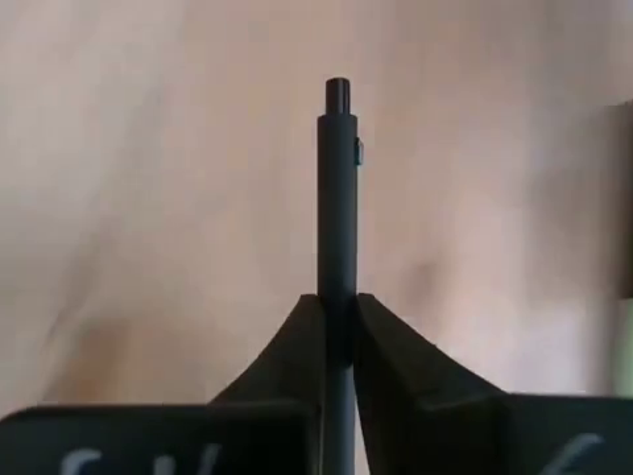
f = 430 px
Distance of point x=400, y=379 from the lens? -> The camera is 6.6 centimetres from point x=400, y=379.
depth of point x=301, y=385 -> Approximately 6.2 centimetres.
Point x=397, y=417 and point x=346, y=375: which is further from the camera? -> It's point x=346, y=375.
From the camera, how far is point x=330, y=293? -> Looks like 10.5 centimetres.
At what distance from the camera does point x=392, y=316 appear? -> Maybe 9.1 centimetres.
